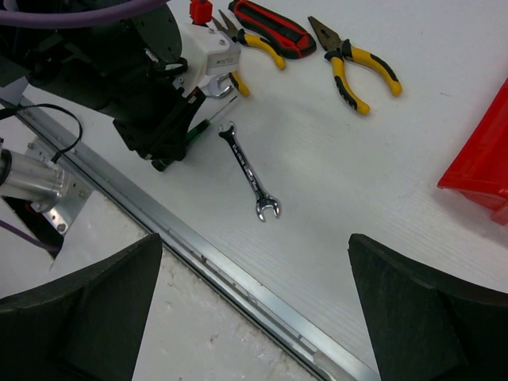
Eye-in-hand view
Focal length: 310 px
Tell me whether the jaws would still fall short of the metal rail located at [238, 274] once pushed 64 mm along their axis.
(A) No
(B) Yes
B
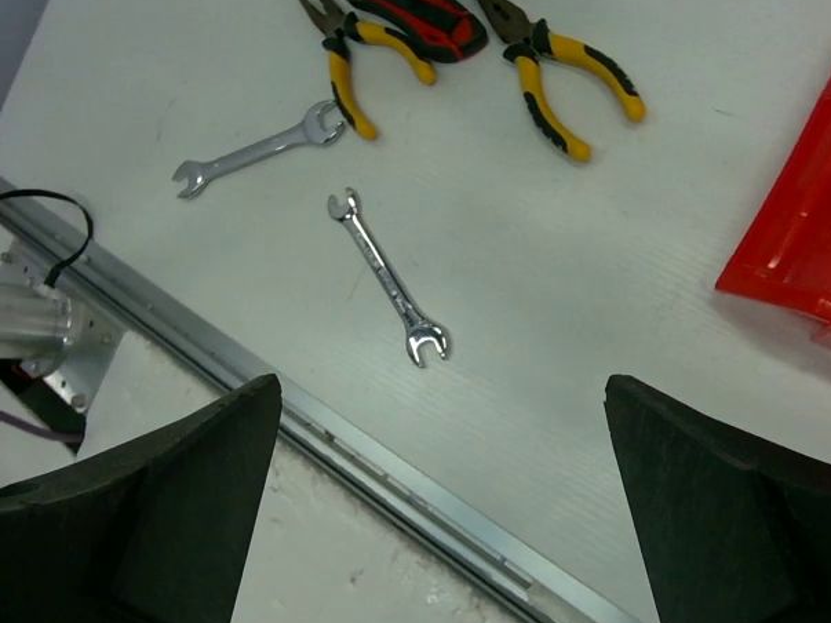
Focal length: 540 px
Tell me whether the jaws would still fall short of the wrench once pushed 300 mm along their axis.
(A) No
(B) Yes
A
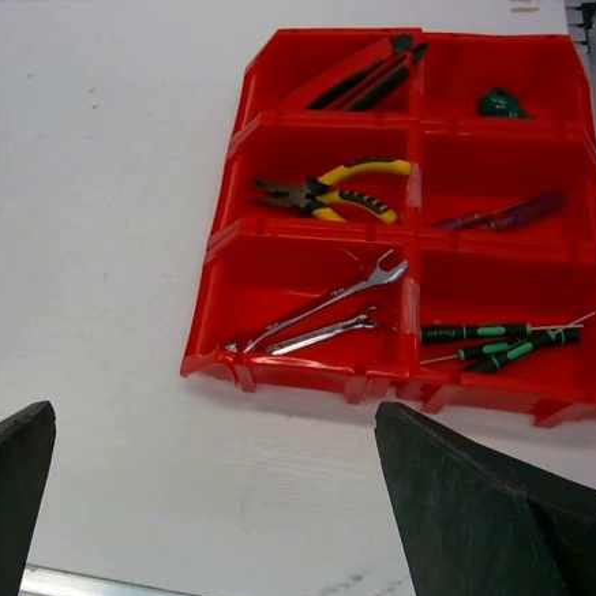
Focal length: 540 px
Tell me whether the jaws would still fall short of the red tray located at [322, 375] once pushed 130 mm along their axis.
(A) No
(B) Yes
B
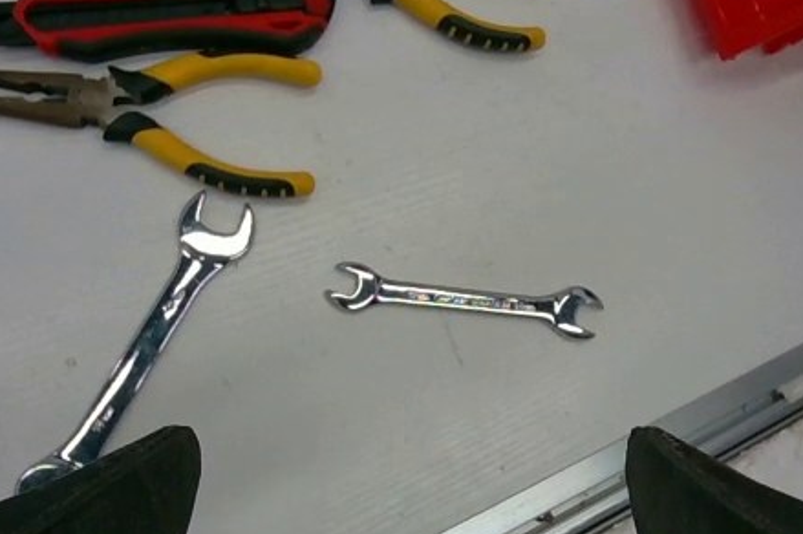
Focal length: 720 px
Tell me whether the jaws would still fall short of the small wrench located at [463, 300] once pushed 100 mm along their axis.
(A) Yes
(B) No
A
